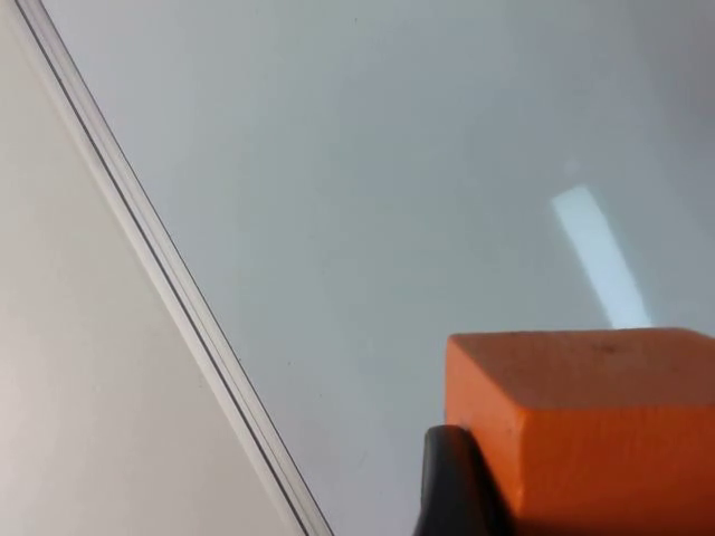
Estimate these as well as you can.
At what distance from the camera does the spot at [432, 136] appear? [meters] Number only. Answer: 0.341
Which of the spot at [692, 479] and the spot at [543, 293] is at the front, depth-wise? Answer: spot at [692, 479]
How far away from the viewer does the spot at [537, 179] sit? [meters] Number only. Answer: 0.337
